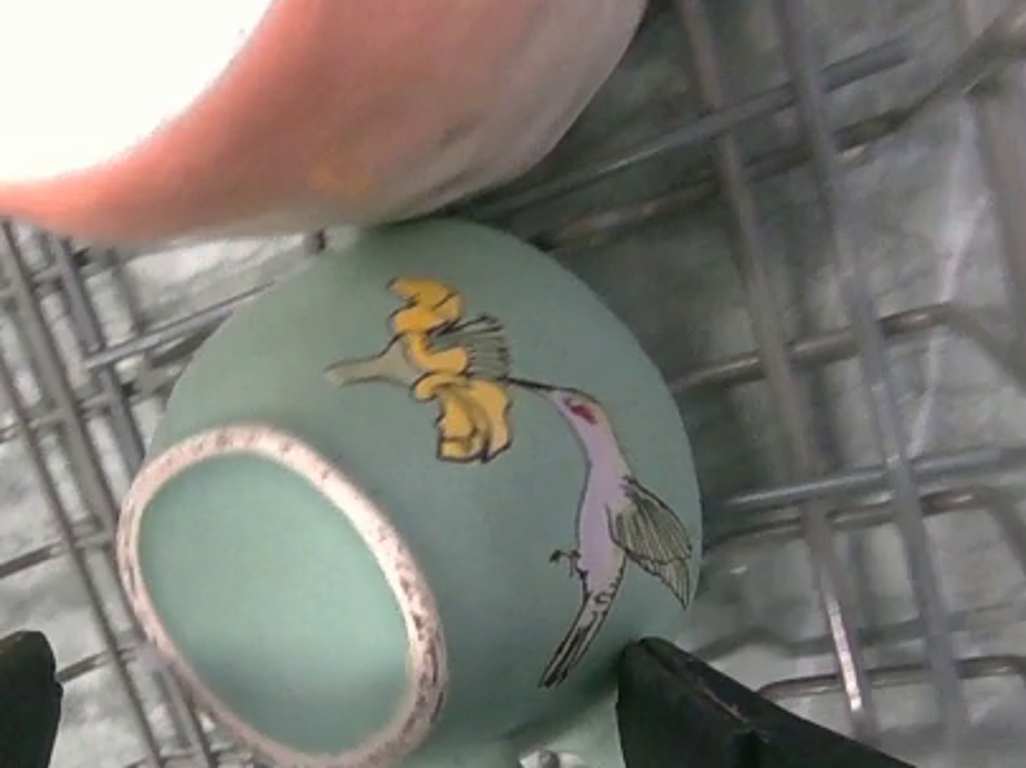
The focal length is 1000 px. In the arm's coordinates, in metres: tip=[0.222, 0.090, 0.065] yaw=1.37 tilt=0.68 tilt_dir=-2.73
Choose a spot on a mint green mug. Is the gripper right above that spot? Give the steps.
Mint green mug: at (409, 518)
Where the gripper would land: (352, 645)
Offset right in the image ≈ 0.018 m
Offset up in the image ≈ 0.030 m
Image right, in the arm's axes = (cos(yaw), sin(yaw)) = (cos(1.37), sin(1.37)) = (0.199, 0.980)
Image up, in the arm's axes = (-sin(yaw), cos(yaw)) = (-0.980, 0.199)
Move = offset right × image right + offset up × image up = 0.018 × (0.199, 0.980) + 0.030 × (-0.980, 0.199) = (-0.026, 0.024) m
Target = tip + move = (0.222, 0.090) + (-0.026, 0.024) = (0.196, 0.114) m
Distance to move = √((-0.026)² + 0.024²) = 0.035 m
Lined up (within 0.02 m)? 0.035 ≥ 0.02, so no
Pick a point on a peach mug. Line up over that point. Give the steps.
Peach mug: at (231, 46)
Where the gripper would land: (352, 645)
Offset right in the image ≈ 0.010 m (measured parallel to the ground, though from here the point appears left of the landing spot)
Offset up in the image ≈ 0.077 m
Image right, in the arm's axes = (cos(yaw), sin(yaw)) = (cos(1.37), sin(1.37)) = (0.199, 0.980)
Image up, in the arm's axes = (-sin(yaw), cos(yaw)) = (-0.980, 0.199)
Move = offset right × image right + offset up × image up = 0.010 × (0.199, 0.980) + 0.077 × (-0.980, 0.199) = (-0.073, 0.025) m
Target = tip + move = (0.222, 0.090) + (-0.073, 0.025) = (0.149, 0.115) m
Distance to move = √((-0.073)² + 0.025²) = 0.077 m
Already lined up (within 0.02 m)? 0.077 ≥ 0.02, so no
